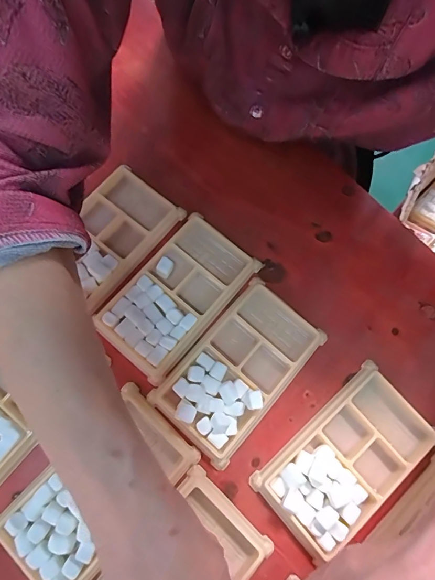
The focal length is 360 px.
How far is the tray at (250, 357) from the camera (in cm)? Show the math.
Opposite edges: (288, 305), (184, 434)
True span: about 13.4 cm
Span in the image = sqrt((288 - 184)^2 + (434 - 305)^2) = 166 px
Depth = focal length * true span / span in the image = 360 * 13.4 / 166 = 29.1 cm
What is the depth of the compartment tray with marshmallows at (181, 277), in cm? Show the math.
Opposite edges: (229, 241), (122, 355)
True span: about 13.4 cm
Span in the image = sqrt((229 - 122)^2 + (355 - 241)^2) = 156 px
Depth = focal length * true span / span in the image = 360 * 13.4 / 156 = 30.9 cm
